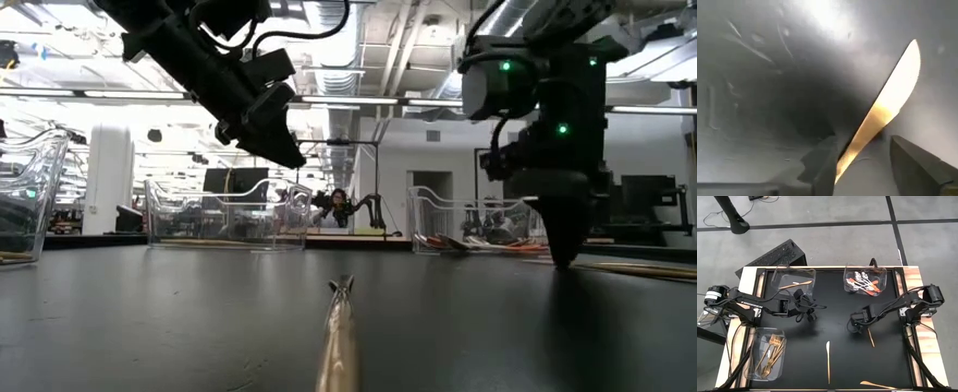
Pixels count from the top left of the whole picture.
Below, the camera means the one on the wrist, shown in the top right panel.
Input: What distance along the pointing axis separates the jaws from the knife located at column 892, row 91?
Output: 1.6 centimetres ahead.
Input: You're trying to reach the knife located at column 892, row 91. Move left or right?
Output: Should be right.
